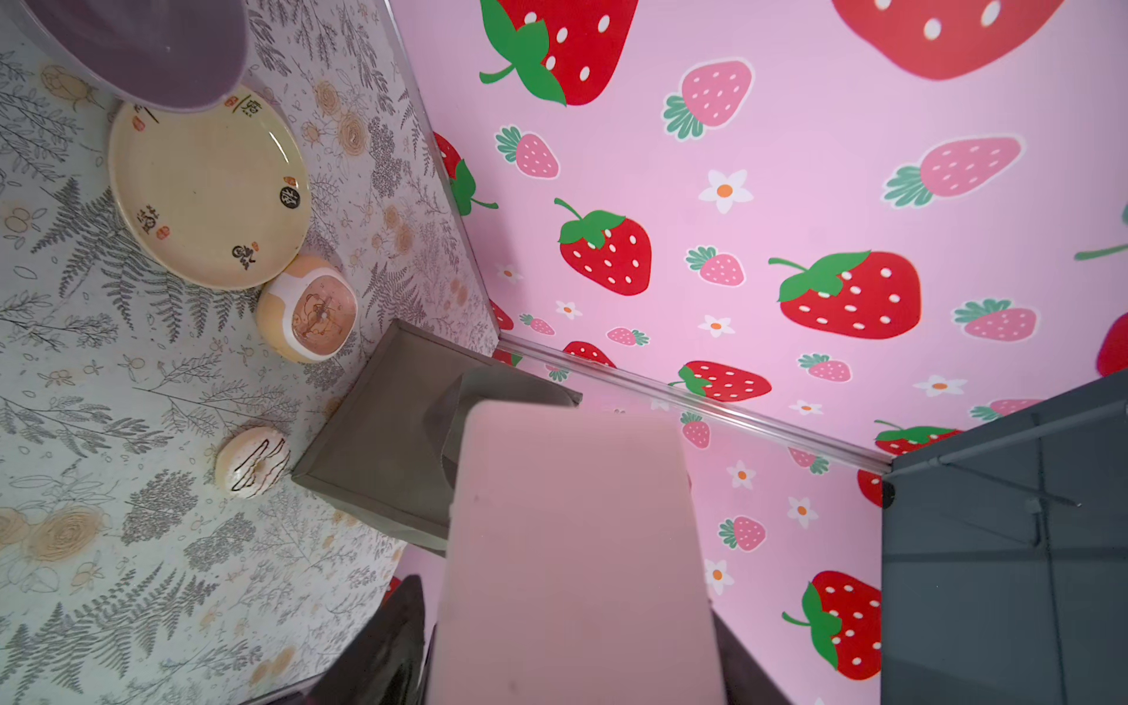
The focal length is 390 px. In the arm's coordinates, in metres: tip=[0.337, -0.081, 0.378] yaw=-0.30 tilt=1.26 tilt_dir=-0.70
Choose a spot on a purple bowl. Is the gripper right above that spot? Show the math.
Purple bowl: at (141, 50)
Spot straight below the gripper: left of the image
Offset right in the image ≈ 0.193 m
Offset up in the image ≈ 0.041 m
Image right, in the arm's axes = (cos(yaw), sin(yaw)) = (cos(-0.30), sin(-0.30)) = (0.955, -0.296)
Image up, in the arm's axes = (-sin(yaw), cos(yaw)) = (0.296, 0.955)
Move = offset right × image right + offset up × image up = 0.193 × (0.955, -0.296) + 0.041 × (0.296, 0.955) = (0.196, -0.018) m
New position = tip + move = (0.337, -0.081) + (0.196, -0.018) = (0.533, -0.099) m
Length of the move = √(0.196² + (-0.018)²) = 0.197 m
Lined up (within 0.02 m)? 0.197 ≥ 0.02, so no
